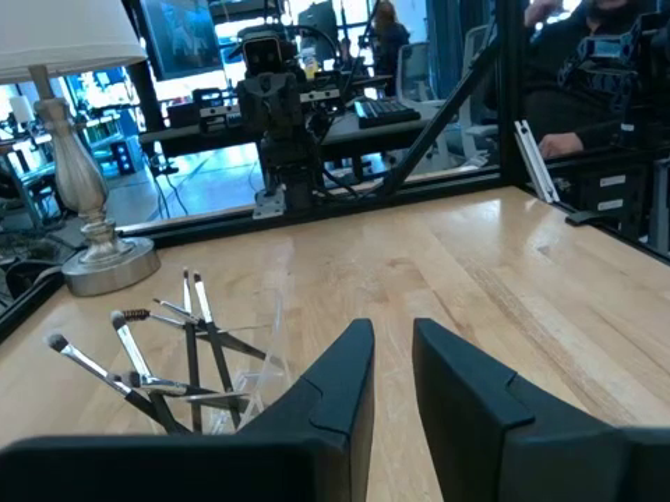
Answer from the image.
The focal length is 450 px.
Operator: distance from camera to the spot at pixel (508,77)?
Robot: 0.679 m.
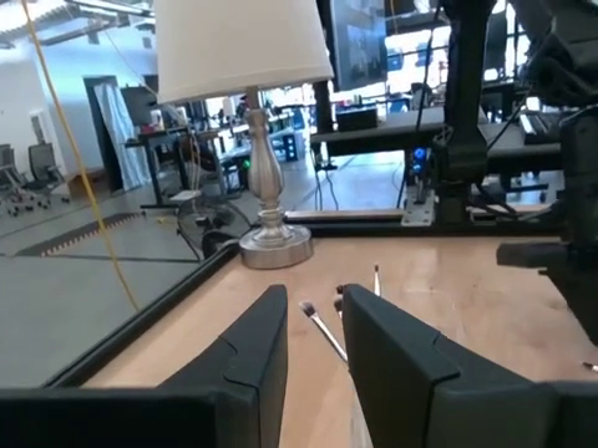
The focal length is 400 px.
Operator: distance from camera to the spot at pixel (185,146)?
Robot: 4.446 m.
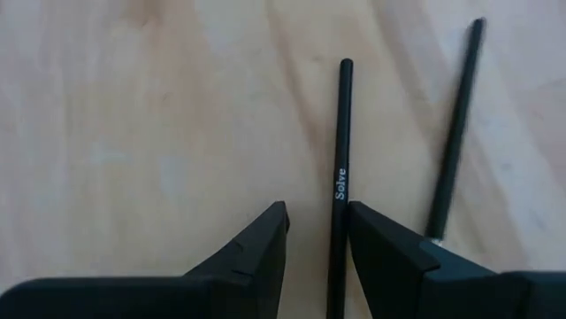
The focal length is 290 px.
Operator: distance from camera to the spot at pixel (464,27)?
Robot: 0.120 m.
